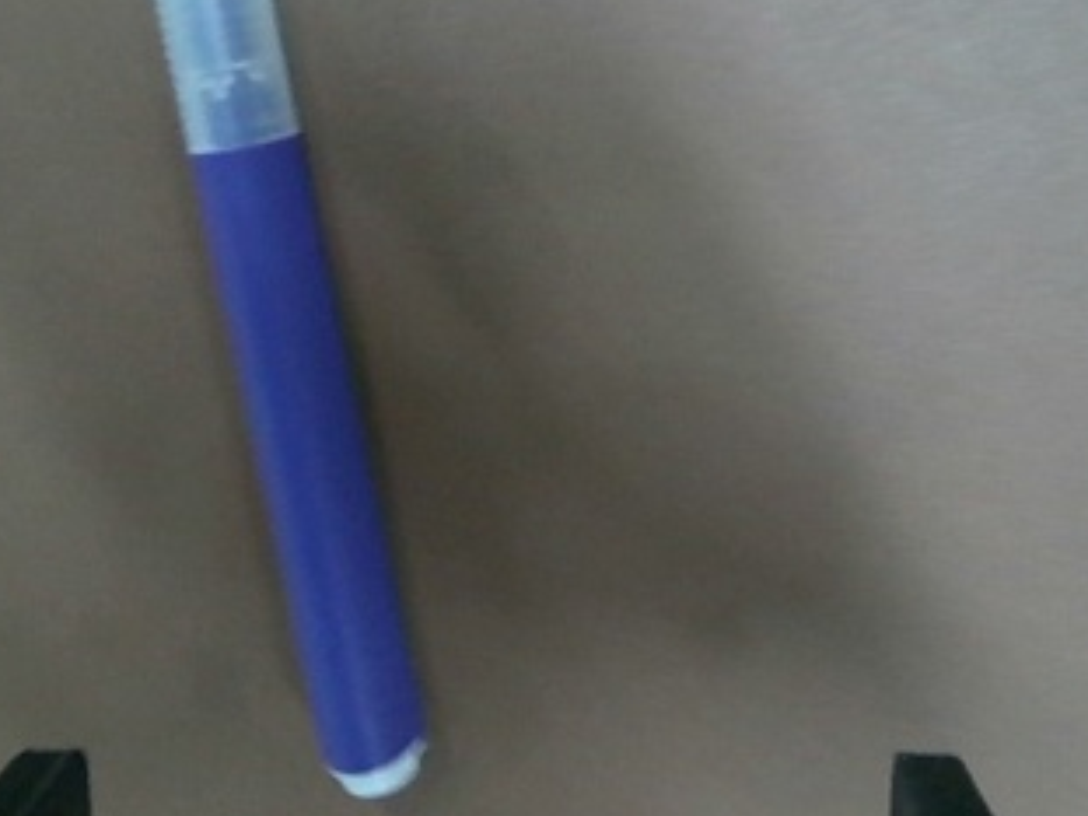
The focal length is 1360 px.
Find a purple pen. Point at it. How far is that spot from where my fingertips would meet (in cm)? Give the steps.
Where the fingertips would meet: pixel (492, 784), depth ≈ 16.4 cm
Purple pen: pixel (278, 337), depth ≈ 19.0 cm
Ahead = object depth - fingertip depth = 19.0 - 16.4 = 2.6 cm
Right of the fingertips ≈ -3.2 cm
Down from the fingertips ≈ -5.3 cm
Straight-line distance = √(ahead² + right² + down²) = √(2.6² + (-3.2)² + (-5.3)²) = 6.7 cm
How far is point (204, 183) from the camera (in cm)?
18.8
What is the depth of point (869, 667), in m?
0.206
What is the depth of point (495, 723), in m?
0.211
